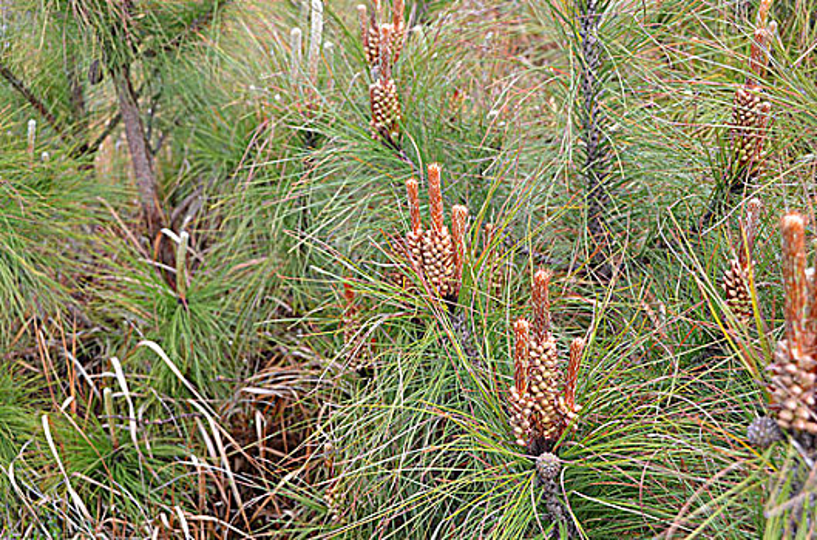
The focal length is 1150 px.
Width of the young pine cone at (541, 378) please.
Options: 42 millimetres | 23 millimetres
42 millimetres
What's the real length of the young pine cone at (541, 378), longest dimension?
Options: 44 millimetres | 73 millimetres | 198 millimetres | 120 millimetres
120 millimetres
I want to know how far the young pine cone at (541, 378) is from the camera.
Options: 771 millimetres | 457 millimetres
771 millimetres
